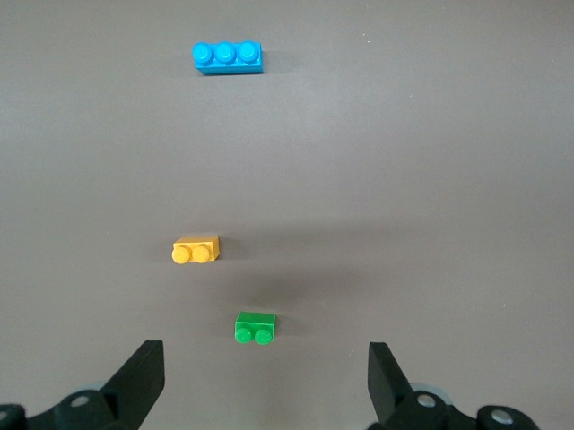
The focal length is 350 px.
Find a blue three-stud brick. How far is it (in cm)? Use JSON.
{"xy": [220, 58], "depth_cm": 48.5}
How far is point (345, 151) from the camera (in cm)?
54.4
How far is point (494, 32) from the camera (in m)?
0.508
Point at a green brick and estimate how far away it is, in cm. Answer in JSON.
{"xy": [254, 326], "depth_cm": 56.3}
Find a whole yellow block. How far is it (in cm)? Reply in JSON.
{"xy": [190, 250], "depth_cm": 53.1}
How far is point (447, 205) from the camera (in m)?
0.556
